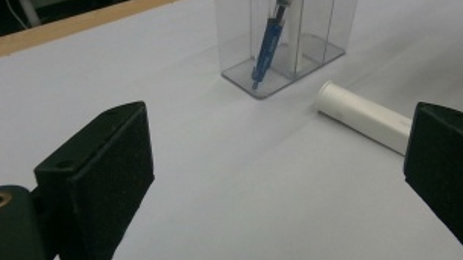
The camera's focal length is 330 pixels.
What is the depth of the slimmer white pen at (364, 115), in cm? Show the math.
Real size ≈ 2.3 cm
Endpoints: (358, 129), (372, 102)
Size in pixels = √((372 − 358)² + (129 − 102)²) = 30 px
Distance = focal length × real size ÷ size in pixels = 330 × 2.3 ÷ 30 = 25.3 cm
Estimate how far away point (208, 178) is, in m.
0.227
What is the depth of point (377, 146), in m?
0.249
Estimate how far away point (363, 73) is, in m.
0.321
